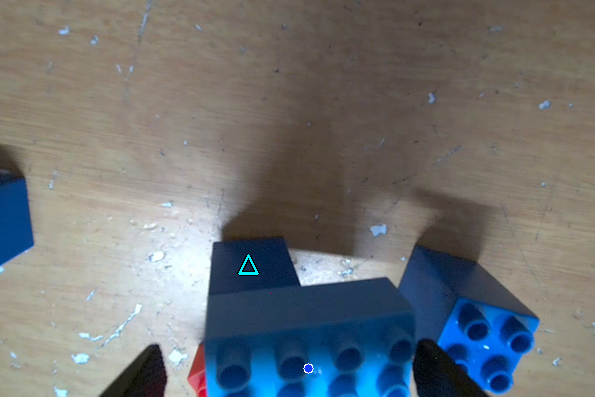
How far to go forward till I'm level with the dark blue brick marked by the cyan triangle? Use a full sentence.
The along-axis distance from the fingertips to the dark blue brick marked by the cyan triangle works out to 31 mm.
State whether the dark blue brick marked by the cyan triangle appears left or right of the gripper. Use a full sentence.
Relative to the end effector, the dark blue brick marked by the cyan triangle falls on the left.
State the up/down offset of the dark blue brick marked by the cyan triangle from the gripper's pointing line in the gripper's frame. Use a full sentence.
Measured in the wrist cam image, the dark blue brick marked by the cyan triangle's vertical distance from the end effector's aim line is 8 mm up.
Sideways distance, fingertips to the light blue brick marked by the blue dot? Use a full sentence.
Measured left/right from the fingertips, the light blue brick marked by the blue dot sits 6 mm to the right.
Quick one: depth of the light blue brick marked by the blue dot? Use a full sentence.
The range from the camera to the light blue brick marked by the blue dot is 75 mm.
